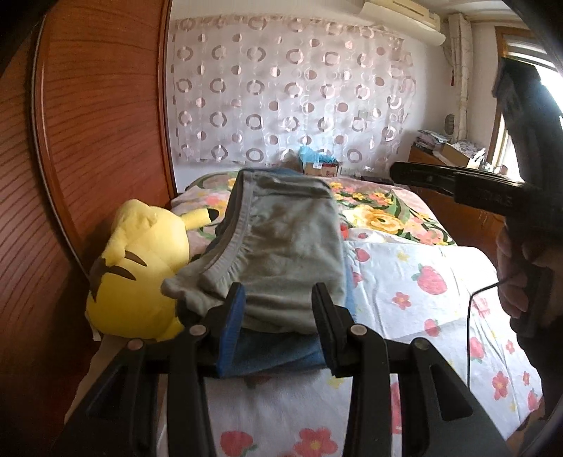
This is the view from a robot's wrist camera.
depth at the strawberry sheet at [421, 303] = 274 millimeters
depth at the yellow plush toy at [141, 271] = 386 millimeters
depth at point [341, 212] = 1037 millimeters
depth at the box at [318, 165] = 1753 millimeters
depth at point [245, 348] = 154 millimeters
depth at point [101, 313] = 298 millimeters
